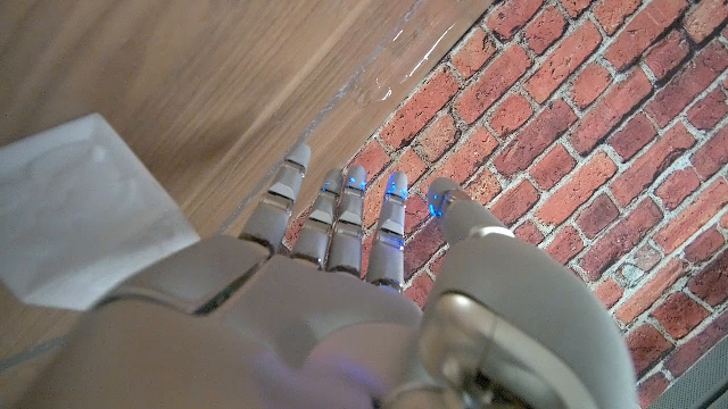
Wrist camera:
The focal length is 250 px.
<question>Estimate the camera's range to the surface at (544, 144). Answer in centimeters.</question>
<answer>52.9 centimeters</answer>
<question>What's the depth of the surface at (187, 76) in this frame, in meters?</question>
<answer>0.132 meters</answer>
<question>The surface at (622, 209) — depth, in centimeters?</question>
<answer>53.3 centimeters</answer>
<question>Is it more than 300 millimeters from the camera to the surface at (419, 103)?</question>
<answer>yes</answer>
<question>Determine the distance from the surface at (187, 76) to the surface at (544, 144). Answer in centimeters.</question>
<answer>61.3 centimeters</answer>
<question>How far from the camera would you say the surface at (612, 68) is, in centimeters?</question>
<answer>51.7 centimeters</answer>
